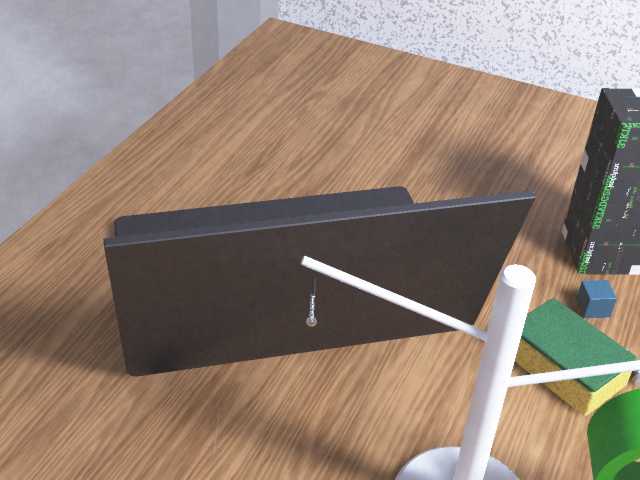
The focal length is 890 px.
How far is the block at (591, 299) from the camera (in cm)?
91.2
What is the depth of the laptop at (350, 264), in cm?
75.2
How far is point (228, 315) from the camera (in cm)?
77.1
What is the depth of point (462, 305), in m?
0.849
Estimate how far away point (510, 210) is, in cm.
72.5
